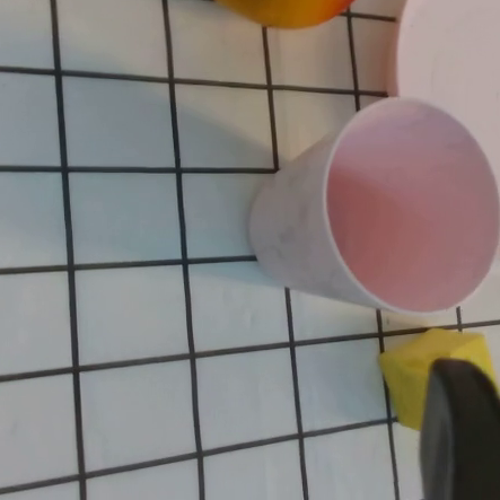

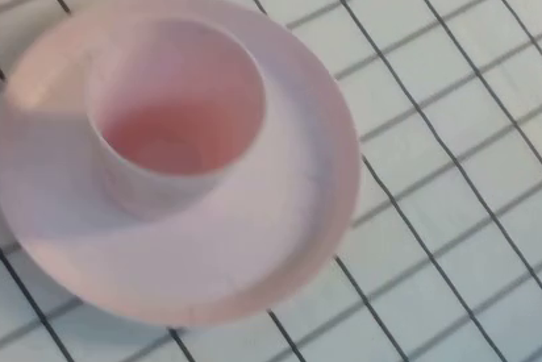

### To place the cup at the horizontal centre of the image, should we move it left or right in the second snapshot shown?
right

